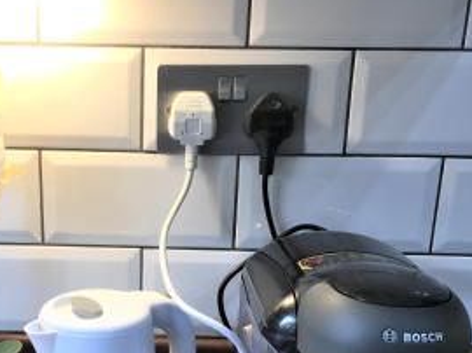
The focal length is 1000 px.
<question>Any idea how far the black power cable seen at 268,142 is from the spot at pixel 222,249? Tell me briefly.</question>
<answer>Estimated: 11.7 centimetres.</answer>
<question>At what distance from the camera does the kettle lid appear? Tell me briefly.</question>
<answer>Maybe 83.7 centimetres.</answer>
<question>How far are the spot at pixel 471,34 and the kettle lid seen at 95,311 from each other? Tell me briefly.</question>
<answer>About 42.2 centimetres, straight-line.</answer>
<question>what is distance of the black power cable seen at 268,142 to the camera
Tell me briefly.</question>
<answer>Roughly 91.6 centimetres.</answer>
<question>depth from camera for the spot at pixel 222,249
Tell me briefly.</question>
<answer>Close to 97.2 centimetres.</answer>
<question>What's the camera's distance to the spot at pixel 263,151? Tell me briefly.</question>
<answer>I'd estimate 92.3 centimetres.</answer>
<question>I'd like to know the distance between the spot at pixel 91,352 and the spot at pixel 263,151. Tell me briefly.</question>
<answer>It's about 25.6 centimetres.</answer>
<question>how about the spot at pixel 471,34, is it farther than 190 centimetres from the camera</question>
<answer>No</answer>
